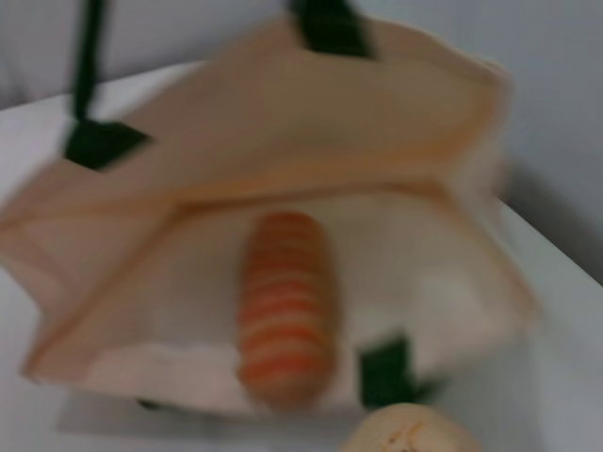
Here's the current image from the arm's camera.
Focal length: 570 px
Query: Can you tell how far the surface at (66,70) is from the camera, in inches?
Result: 28.0
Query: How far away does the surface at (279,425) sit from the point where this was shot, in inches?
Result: 14.0
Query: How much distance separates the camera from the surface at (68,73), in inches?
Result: 28.1
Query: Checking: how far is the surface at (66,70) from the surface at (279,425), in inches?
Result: 21.8
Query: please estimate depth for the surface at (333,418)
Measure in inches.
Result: 13.7
